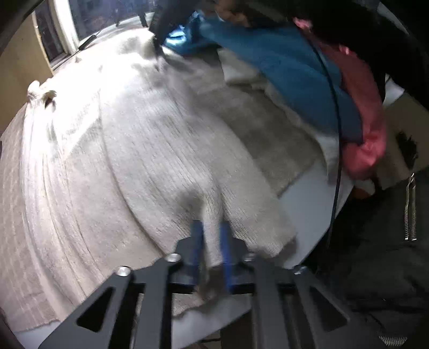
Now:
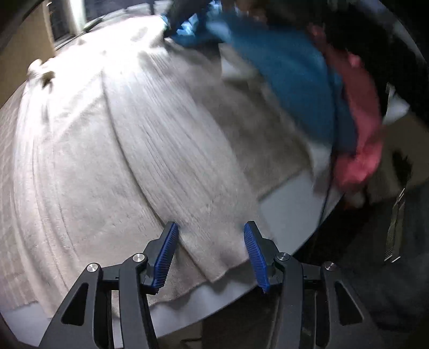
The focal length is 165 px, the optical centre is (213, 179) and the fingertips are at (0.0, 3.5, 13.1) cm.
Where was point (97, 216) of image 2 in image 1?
[118, 228]
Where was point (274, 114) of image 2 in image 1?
[280, 111]
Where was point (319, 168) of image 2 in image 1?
[331, 158]
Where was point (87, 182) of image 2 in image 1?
[102, 195]
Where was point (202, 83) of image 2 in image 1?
[207, 88]
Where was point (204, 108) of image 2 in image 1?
[213, 113]
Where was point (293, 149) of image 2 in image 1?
[303, 142]
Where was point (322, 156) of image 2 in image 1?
[332, 146]
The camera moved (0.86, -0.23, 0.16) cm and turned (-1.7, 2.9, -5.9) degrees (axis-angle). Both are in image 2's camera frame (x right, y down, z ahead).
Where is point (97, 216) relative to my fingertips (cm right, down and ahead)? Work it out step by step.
Match in image 1: (118, 228)
Lens distortion: too large to triangulate
Estimated depth: about 11.1 cm
Right of the camera: about -9.7 cm
Down from the camera: about 3.1 cm
Offset = (right, down, depth) - fingertips = (-9.7, 3.1, 11.1) - (0.0, 3.5, 13.1) = (-9.7, -0.4, -2.0) cm
Would closing now pinch that exact spot? no
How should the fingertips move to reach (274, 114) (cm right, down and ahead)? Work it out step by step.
Match in image 1: (280, 111)
Lens distortion: too large to triangulate
Estimated depth: about 17.1 cm
Right of the camera: about 7.0 cm
Down from the camera: about -7.5 cm
Offset = (right, down, depth) - fingertips = (7.0, -7.5, 17.1) - (0.0, 3.5, 13.1) = (7.0, -11.0, 4.0) cm
Would closing now pinch that exact spot? no
